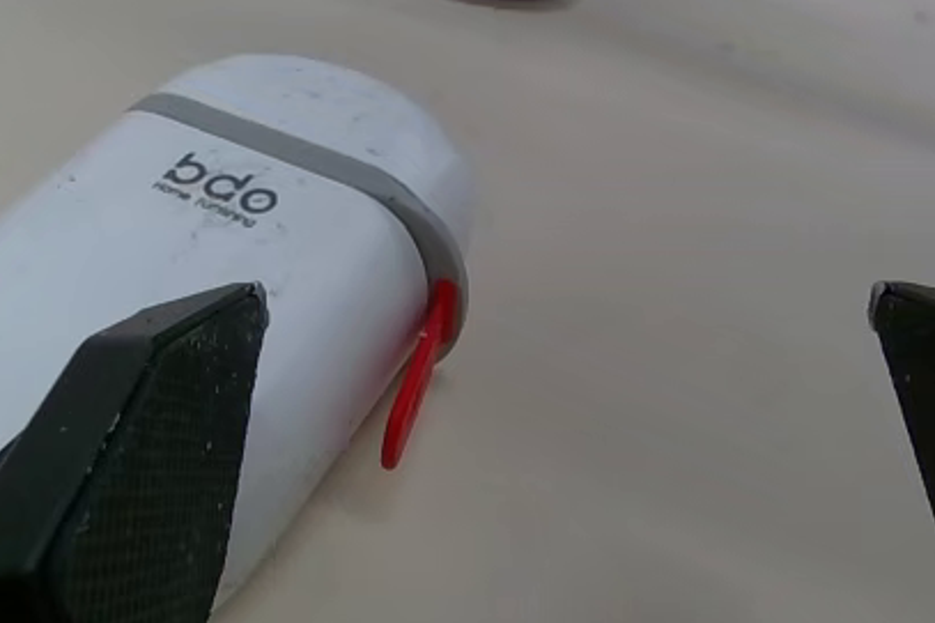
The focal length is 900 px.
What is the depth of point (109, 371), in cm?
7.2
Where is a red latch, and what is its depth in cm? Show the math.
Position in the image: (444, 293)
Endpoints: (387, 466), (451, 282)
Size in pixels = √((451 − 387)² + (466 − 282)²) = 195 px
True size ≈ 3.1 cm
Depth = focal length × true size ÷ size in pixels = 900 × 3.1 ÷ 195 = 14.3 cm
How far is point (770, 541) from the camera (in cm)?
14.5
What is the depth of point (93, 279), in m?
0.13
